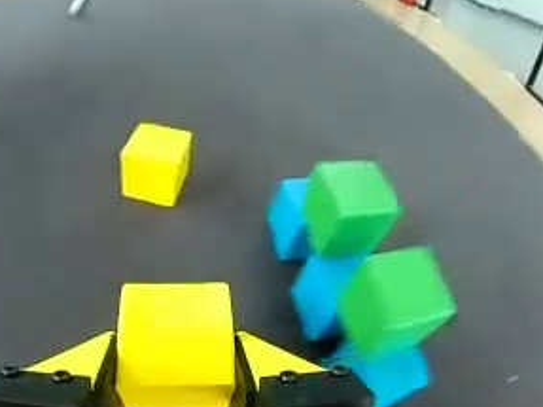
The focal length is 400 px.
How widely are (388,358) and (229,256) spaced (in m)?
0.09

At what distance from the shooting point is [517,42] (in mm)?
3010

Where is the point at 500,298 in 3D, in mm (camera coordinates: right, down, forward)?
(146, 58, 217)

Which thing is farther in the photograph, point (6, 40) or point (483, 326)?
point (6, 40)

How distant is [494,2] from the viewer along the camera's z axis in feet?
10.31

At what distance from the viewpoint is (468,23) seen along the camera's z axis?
11.656ft

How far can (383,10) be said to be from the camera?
11.126 ft

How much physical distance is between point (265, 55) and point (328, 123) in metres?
0.12

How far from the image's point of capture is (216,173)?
0.24 meters

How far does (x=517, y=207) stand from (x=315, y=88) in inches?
8.04

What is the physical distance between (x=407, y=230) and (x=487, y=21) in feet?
13.76

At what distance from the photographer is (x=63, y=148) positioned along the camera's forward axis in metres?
0.23

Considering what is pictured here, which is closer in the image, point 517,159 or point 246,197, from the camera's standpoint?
point 246,197

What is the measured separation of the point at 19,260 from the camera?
0.17 metres

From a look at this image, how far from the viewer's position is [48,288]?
16.2 centimetres

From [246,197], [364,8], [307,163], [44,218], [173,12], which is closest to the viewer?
[44,218]

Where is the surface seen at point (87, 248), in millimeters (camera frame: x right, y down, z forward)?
(-90, 23, 183)

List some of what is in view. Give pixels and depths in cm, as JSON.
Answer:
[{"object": "yellow cube", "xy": [175, 320], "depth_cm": 9.5}]
